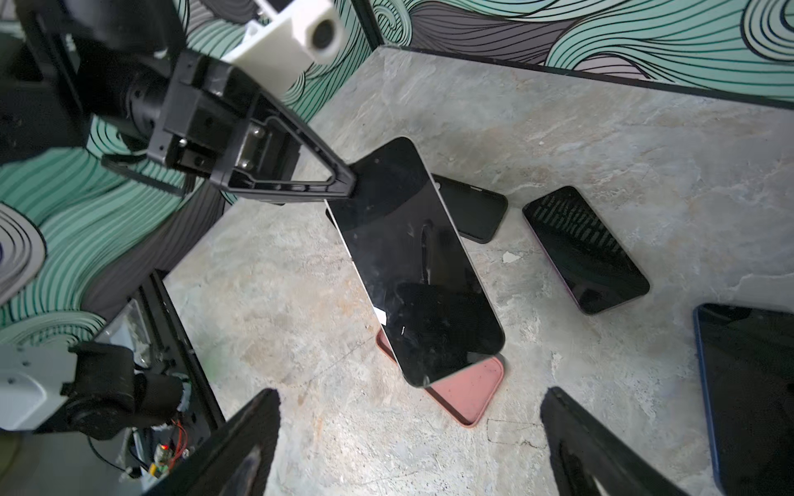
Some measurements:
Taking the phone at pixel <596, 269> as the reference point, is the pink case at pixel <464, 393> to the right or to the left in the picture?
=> left
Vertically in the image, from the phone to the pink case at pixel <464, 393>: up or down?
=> down
